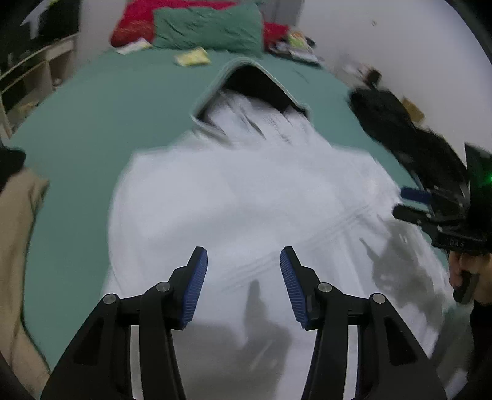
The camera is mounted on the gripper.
Q1. Is the green bed at pixel (91, 123) at a shallower depth than the spot at (285, 339)? Answer yes or no.
A1. No

Q2. The white garment at pixel (246, 209) — depth? Answer in mm.
A2. 207

Q3. Which is the more faraway one, the spot at (364, 151) or the spot at (284, 151)?
A3. spot at (364, 151)

Q4. What's the range from the camera to the spot at (216, 202)? Answer in mm.
A4. 204

Q5. Between the spot at (329, 178) and the spot at (337, 246), what's closest to the camera?
A5. spot at (337, 246)

Q6. Can you tell how far the spot at (323, 269) is from the camera? Answer in mm.
A6. 185

Q7. From the green bed at pixel (91, 123), how far is the spot at (284, 151)? Answer in mm.
A7. 372

